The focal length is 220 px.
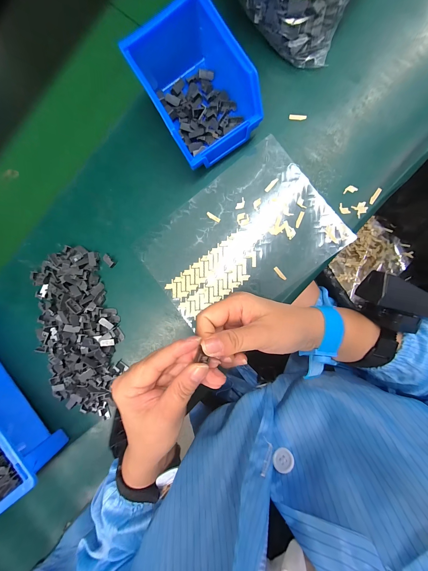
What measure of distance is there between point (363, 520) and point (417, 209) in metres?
0.639

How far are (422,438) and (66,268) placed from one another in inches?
16.86

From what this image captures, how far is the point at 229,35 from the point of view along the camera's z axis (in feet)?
0.755

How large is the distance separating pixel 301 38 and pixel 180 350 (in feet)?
1.264

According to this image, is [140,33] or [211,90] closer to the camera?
[140,33]

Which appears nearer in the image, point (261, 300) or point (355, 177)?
point (261, 300)

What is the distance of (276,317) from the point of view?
7.31 inches

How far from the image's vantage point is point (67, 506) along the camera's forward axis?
35.8cm

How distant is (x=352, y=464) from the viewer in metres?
0.176

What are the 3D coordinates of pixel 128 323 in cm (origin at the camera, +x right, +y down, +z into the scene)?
(-12.9, 5.7, 33.5)

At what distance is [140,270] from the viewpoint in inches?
12.82

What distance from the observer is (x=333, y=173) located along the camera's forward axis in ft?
0.966

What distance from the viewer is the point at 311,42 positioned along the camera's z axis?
26.8 cm

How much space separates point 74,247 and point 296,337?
33.4cm

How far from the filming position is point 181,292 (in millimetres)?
321

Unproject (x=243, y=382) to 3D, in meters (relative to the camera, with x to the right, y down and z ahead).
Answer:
(0.047, 0.155, 0.351)

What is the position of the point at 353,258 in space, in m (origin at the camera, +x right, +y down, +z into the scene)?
(0.396, -0.076, 0.626)

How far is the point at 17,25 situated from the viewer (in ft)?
1.309

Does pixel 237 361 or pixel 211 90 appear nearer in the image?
pixel 237 361

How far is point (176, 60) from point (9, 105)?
16.34 inches

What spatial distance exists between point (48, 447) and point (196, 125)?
496 millimetres

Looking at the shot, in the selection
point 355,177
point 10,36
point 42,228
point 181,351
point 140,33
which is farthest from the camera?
point 10,36

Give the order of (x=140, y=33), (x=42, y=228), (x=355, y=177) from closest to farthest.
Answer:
(x=140, y=33), (x=355, y=177), (x=42, y=228)
